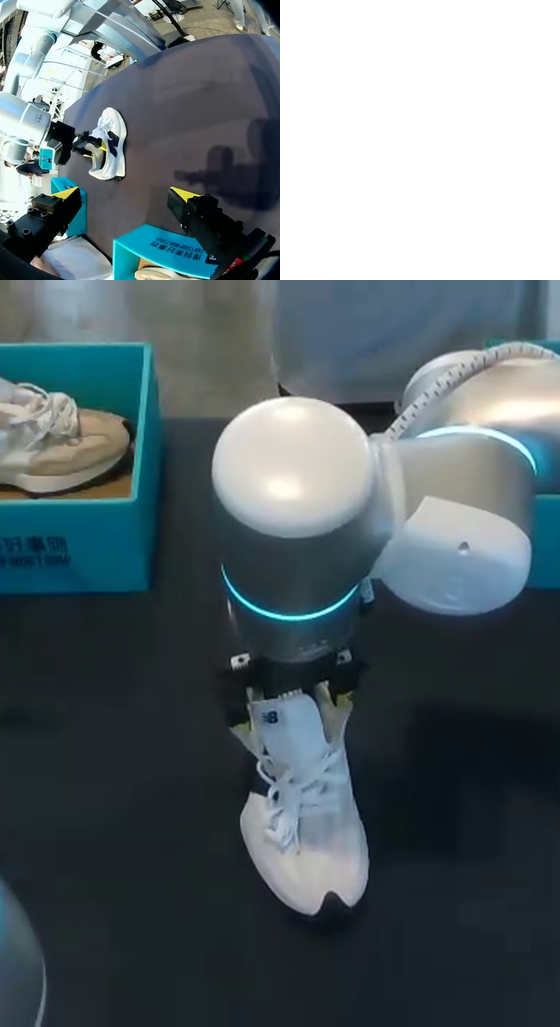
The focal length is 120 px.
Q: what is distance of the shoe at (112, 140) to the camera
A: 0.429 m
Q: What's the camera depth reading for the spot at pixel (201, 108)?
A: 0.302 m
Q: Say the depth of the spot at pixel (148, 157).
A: 0.389 m
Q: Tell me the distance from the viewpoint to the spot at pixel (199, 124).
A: 0.302 m
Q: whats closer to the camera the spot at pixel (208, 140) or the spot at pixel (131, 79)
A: The spot at pixel (208, 140)
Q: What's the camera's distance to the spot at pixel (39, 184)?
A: 4.643 m
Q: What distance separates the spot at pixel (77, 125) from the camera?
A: 0.792 m
